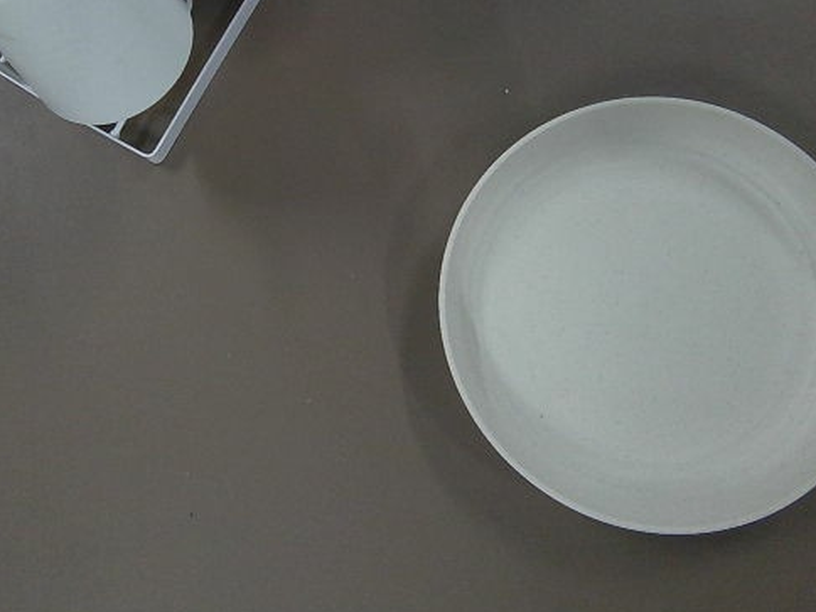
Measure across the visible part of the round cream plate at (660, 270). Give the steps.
Physical size: about 19.9 cm
Edge pixels: (657, 98), (657, 531)
Size in the image = 531 - 98 = 433 px
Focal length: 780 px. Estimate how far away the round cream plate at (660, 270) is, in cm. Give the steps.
Distance from the camera = focal length * physical size / size in the image = 780 * 19.9 / 433 = 35.8 cm
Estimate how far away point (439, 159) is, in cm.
40.6
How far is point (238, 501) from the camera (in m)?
0.388
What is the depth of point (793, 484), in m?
0.344
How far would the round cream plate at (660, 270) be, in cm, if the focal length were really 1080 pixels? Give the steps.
Distance from the camera = focal length * physical size / size in the image = 1080 * 19.9 / 433 = 49.6 cm
